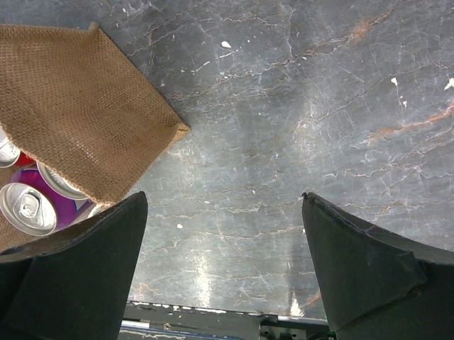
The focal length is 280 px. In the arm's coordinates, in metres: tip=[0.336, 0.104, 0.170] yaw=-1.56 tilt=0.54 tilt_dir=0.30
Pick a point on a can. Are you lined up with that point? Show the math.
Can: pixel (32, 205)
Spot straight below the gripper: (249, 132)
Gap right in the image ≈ -0.173 m
Gap up in the image ≈ -0.044 m
Image right, in the arm's axes = (cos(yaw), sin(yaw)) = (cos(-1.56), sin(-1.56)) = (0.011, -1.000)
Image up, in the arm's axes = (-sin(yaw), cos(yaw)) = (1.000, 0.011)
Move = gap right × image right + gap up × image up = -0.173 × (0.011, -1.000) + (-0.044) × (1.000, 0.011) = (-0.046, 0.173) m
New position = tip + move = (0.336, 0.104) + (-0.046, 0.173) = (0.290, 0.277) m
Distance to move = √((-0.046)² + 0.173²) = 0.179 m
Lined up (within 0.02 m)? 0.179 ≥ 0.02, so no
